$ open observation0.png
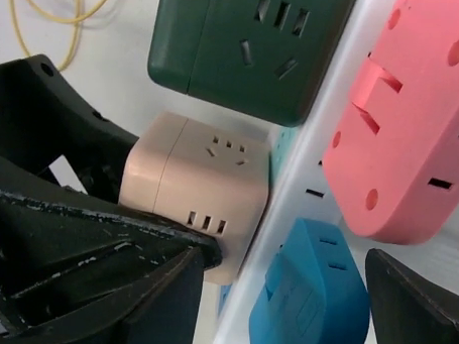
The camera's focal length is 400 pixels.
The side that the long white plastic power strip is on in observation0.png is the right.
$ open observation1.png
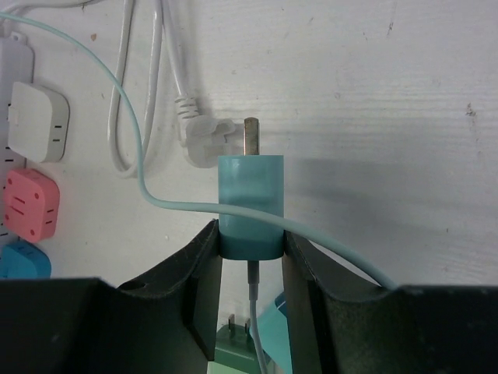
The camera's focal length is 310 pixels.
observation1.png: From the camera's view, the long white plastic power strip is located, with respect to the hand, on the left.
